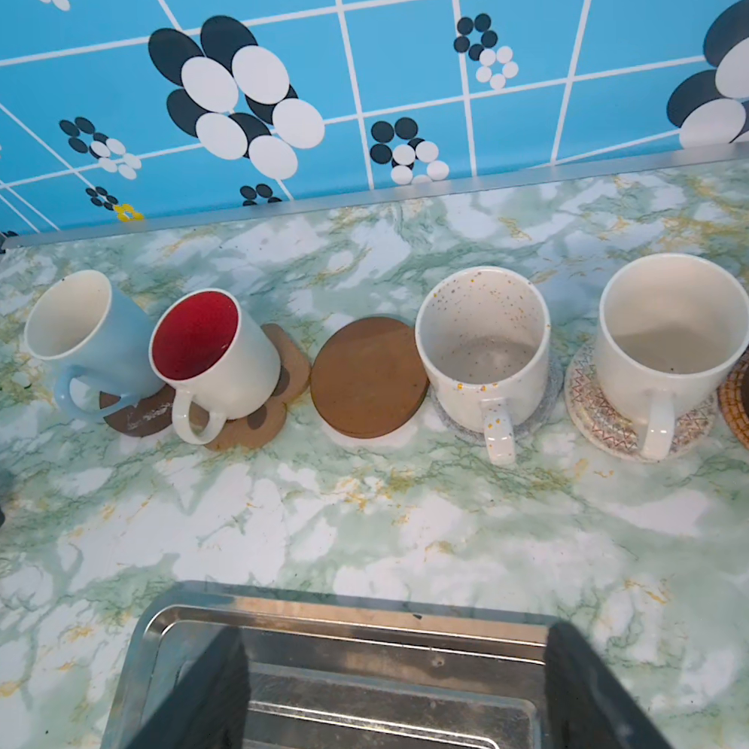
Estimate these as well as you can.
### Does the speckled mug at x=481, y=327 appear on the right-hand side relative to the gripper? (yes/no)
yes

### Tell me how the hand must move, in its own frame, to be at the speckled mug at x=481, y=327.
right: 0.080 m, down: 0.071 m, forward: 0.322 m

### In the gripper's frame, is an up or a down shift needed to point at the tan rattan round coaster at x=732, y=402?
down

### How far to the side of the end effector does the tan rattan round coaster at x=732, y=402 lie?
right: 0.255 m

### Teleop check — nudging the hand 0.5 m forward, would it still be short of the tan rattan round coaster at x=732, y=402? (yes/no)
no

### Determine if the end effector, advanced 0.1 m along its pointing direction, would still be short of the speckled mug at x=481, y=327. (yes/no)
yes

